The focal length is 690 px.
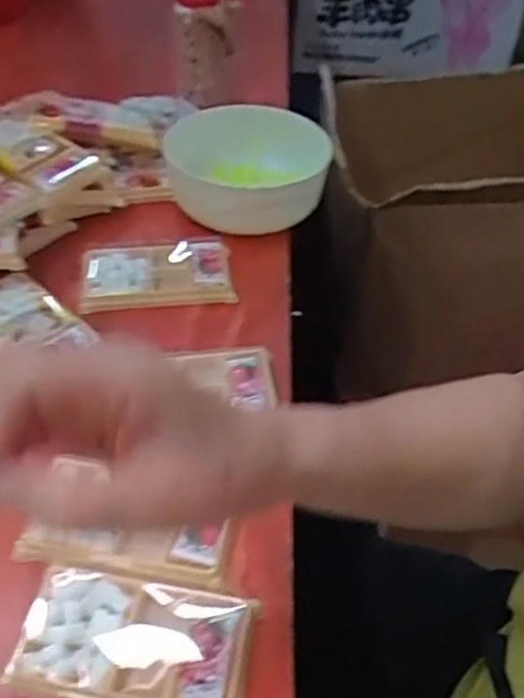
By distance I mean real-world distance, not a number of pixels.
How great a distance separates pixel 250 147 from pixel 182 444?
59.9cm

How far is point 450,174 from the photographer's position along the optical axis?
1.290 metres

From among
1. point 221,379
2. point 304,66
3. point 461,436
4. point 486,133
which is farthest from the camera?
point 304,66

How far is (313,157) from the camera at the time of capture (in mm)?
826

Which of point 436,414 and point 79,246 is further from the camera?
point 79,246

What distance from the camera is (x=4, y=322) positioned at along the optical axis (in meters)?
0.575

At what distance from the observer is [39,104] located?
2.436 feet

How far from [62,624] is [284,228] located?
44.7 cm

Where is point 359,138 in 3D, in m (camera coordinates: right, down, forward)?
(0.161, -0.349, 1.155)

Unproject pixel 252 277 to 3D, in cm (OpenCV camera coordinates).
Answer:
(-0.9, -6.7, 64.9)

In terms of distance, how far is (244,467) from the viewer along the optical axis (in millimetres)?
250

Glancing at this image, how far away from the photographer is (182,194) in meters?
0.647

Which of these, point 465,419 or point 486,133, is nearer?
point 465,419

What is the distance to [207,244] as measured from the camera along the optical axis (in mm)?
673

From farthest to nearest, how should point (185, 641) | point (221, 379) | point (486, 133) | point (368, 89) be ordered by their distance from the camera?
point (486, 133), point (368, 89), point (221, 379), point (185, 641)

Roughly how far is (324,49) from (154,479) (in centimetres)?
163.4

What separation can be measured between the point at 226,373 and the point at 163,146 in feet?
1.059

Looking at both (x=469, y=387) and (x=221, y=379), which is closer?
(x=469, y=387)

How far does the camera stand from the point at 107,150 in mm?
751

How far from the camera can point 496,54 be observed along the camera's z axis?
5.726 feet

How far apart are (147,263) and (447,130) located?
785 millimetres

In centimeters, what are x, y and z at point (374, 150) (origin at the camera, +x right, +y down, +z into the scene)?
(19.3, -34.0, 119.3)

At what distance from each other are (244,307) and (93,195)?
209mm
